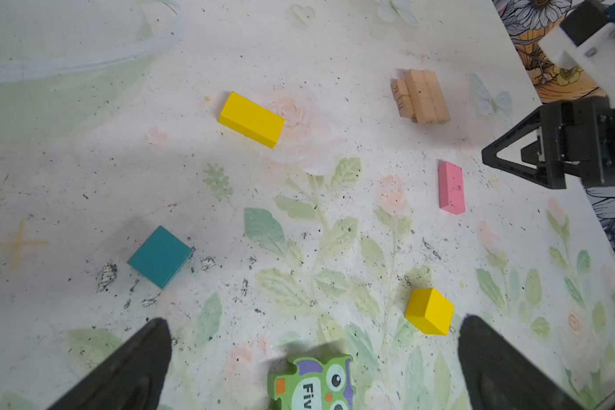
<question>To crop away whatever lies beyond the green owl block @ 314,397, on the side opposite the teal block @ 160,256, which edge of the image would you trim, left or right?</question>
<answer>right</answer>
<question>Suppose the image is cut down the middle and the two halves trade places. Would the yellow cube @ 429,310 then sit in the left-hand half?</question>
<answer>yes</answer>
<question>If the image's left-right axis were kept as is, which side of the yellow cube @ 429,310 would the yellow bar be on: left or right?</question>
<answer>left</answer>
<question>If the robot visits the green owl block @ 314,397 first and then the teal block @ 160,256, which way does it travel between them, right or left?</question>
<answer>left</answer>
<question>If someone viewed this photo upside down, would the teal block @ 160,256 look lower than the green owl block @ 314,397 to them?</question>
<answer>yes</answer>
